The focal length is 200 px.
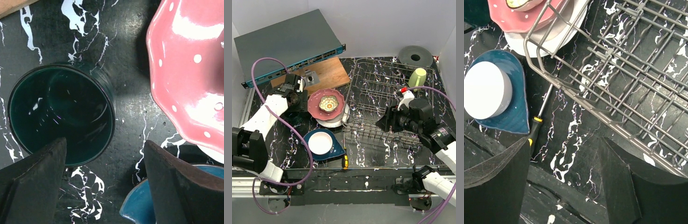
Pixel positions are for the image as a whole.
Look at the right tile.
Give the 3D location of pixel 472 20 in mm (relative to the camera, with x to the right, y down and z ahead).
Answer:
(-233, -205, 442)

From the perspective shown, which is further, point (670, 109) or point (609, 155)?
point (670, 109)

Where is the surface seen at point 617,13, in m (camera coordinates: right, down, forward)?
(0.069, -0.167, 0.345)

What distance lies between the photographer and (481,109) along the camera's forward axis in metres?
0.377

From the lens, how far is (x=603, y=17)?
358 millimetres

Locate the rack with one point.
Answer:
(569, 90)

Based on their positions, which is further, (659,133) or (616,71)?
(616,71)

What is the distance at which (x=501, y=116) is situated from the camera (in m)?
0.400

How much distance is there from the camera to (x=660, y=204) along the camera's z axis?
2.16 inches

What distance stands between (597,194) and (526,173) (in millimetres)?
239

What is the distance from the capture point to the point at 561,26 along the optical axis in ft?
1.148

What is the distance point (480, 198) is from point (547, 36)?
1.118 ft

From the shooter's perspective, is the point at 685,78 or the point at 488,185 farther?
the point at 685,78

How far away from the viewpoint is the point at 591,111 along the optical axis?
0.254 meters

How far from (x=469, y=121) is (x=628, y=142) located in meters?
0.373

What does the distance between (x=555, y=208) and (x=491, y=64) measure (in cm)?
29.5

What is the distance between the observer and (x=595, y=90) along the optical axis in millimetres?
355

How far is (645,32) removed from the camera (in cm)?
32.4
